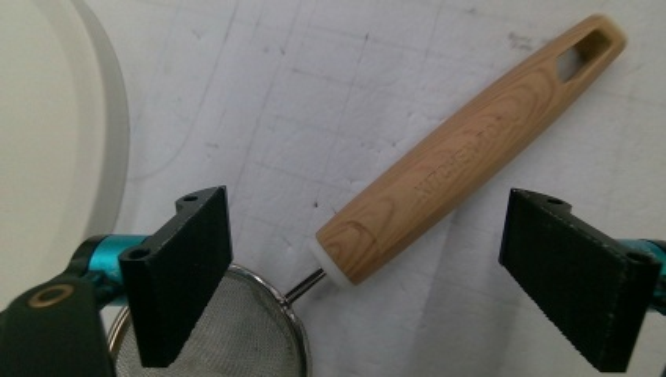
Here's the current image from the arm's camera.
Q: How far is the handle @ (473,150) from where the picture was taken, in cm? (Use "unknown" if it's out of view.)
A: 10.4 cm
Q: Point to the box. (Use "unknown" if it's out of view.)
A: unknown
